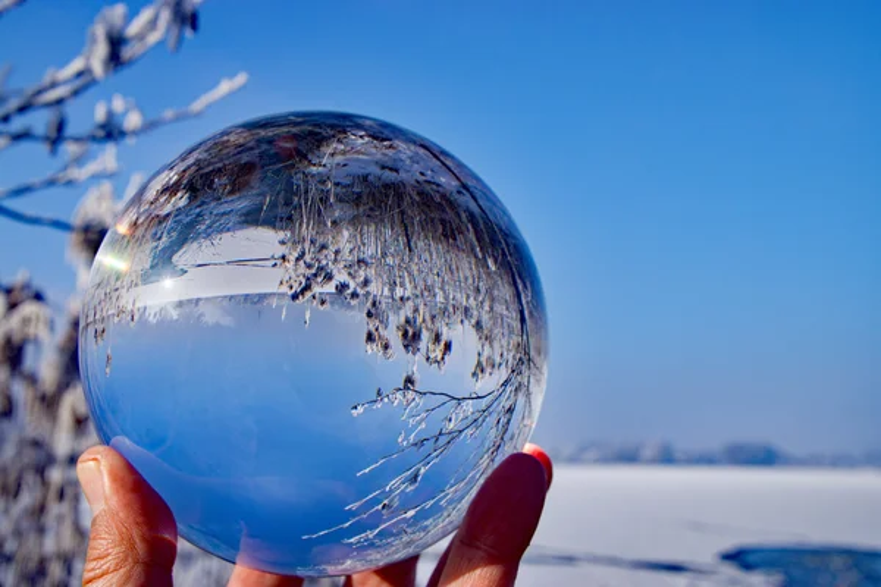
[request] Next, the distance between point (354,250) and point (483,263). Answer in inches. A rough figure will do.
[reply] 1
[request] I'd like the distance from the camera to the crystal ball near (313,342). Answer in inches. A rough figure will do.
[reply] 6
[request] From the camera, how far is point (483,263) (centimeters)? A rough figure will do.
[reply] 18
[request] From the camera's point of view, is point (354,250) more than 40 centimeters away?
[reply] no
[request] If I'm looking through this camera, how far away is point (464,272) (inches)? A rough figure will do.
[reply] 7
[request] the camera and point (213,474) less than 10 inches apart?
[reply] yes
